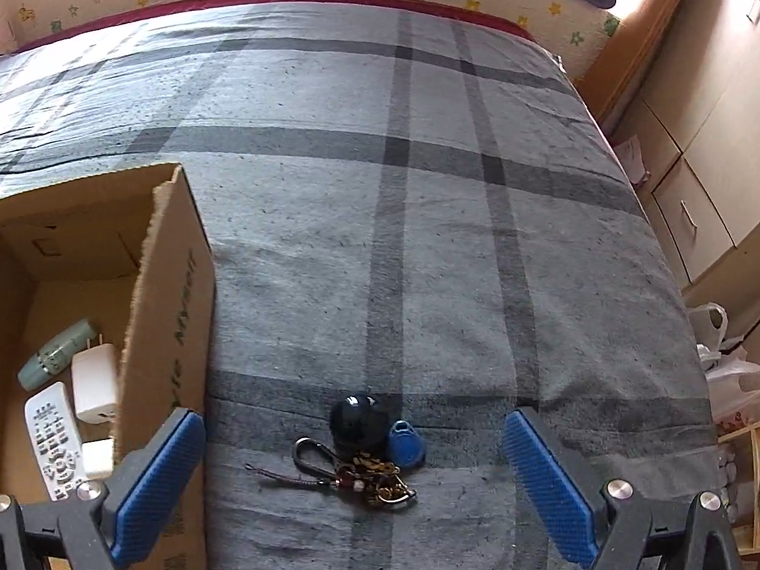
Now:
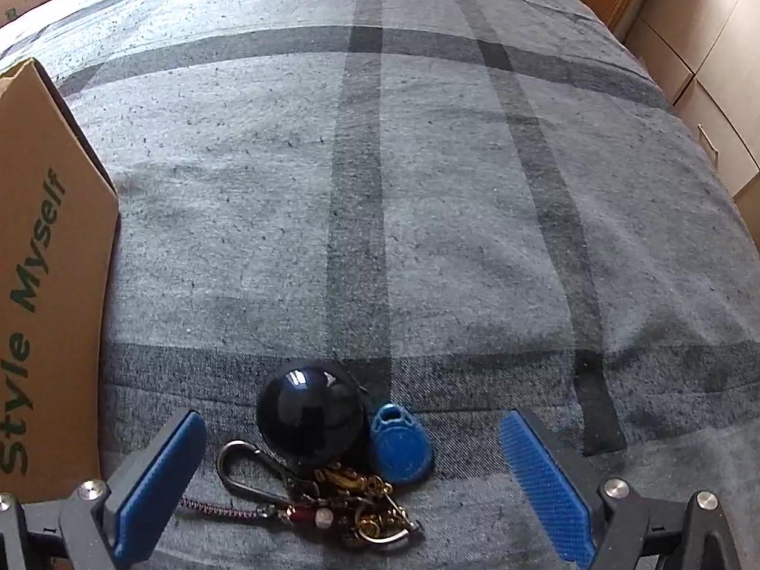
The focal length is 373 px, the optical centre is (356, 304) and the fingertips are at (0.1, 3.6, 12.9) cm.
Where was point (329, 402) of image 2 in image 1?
[370, 416]
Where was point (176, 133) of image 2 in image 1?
[255, 218]
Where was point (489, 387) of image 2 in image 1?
[460, 415]
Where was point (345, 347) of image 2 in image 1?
[376, 385]
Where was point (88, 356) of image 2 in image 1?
[202, 377]
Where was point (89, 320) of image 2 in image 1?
[203, 353]
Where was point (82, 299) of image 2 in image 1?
[202, 339]
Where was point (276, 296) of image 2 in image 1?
[335, 351]
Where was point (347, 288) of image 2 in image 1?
[378, 350]
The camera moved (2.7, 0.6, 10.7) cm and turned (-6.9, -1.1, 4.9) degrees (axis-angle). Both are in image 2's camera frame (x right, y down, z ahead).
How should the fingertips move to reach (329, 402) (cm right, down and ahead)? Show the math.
Same point in image 1: (370, 416)
Lens distortion: small
Without the rotation = (370, 416) rotated by (6.9, 1.1, -4.9) degrees = (384, 367)
Parallax in x = 384 - 329 = 55 px
Pixels from centre = 384 - 356 = 28 px
Depth = (focal length * move right - pixels from centre * move ahead) / parallax = (373 * 2.7 - 28 * 10.7) / 55 = (1007.1 - 299.6) / 55 = 707.5 / 55 = 12.9 cm
Right of the camera = (x - centre x) * depth / focal length = (329 - 356) * 12.9 / 373 = -0.9 cm
Down from the camera = (y - centre y) * depth / focal length = (402 - 304) * 12.9 / 373 = 3.4 cm
From the fingertips = (right, down, depth) - fingertips = (-0.9, 3.4, 12.9) - (0.1, 3.6, 12.9) = (-1.0, -0.2, 0.0) cm
Between the fingers? yes
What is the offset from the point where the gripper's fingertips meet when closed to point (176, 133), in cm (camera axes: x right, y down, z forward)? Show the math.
Same point in image 1: (255, 218)
Lens distortion: too large to triangulate
Estimated depth ~ 21.3 cm
Right of the camera ~ -12.2 cm
Down from the camera ~ -11.6 cm
From the fingertips = (right, down, depth) - fingertips = (-12.2, -11.6, 21.3) - (0.1, 3.6, 12.9) = (-12.3, -15.2, 8.4) cm
Between the fingers? no
